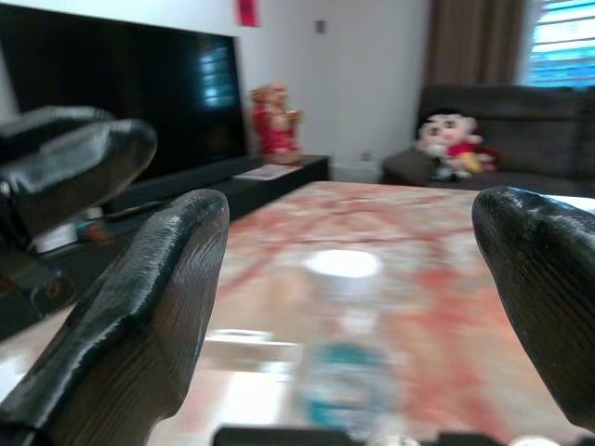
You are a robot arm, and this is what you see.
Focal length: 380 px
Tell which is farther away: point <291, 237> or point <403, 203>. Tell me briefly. Of point <291, 237> and point <403, 203>, the one with the larger depth is point <403, 203>.
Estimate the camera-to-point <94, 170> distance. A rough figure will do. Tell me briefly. Point <94, 170> is at a depth of 0.12 metres.
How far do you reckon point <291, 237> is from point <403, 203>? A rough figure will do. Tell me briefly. Point <403, 203> lies at a distance from point <291, 237> of about 0.30 metres.
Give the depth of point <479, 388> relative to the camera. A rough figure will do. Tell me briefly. Point <479, 388> appears at a camera distance of 0.28 metres.
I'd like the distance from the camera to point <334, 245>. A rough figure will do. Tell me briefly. In camera coordinates, point <334, 245> has a depth of 0.55 metres.
